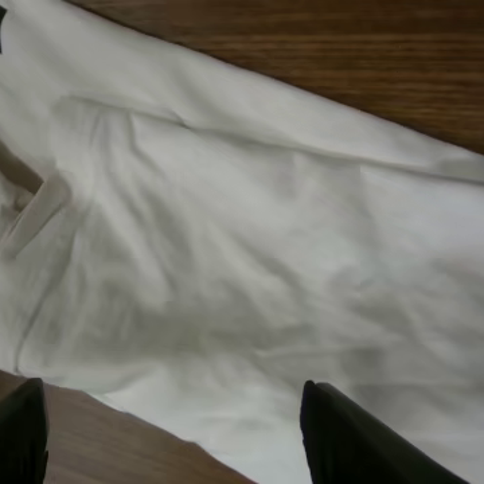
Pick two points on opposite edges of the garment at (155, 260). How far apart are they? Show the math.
Actual size ≈ 16.3 cm
Endpoints: (104, 404), (226, 65)
Apparent size = √((226 - 104)² + (404 - 65)²) = 360 px
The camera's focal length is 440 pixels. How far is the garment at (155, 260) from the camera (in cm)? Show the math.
Depth = focal length × actual size / apparent size = 440 × 16.3 / 360 = 19.9 cm
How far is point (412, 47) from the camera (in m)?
0.15
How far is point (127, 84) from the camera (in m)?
0.20
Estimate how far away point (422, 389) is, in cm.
17.6
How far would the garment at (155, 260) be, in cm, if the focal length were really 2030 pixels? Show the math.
Depth = focal length × actual size / apparent size = 2030 × 16.3 / 360 = 91.9 cm
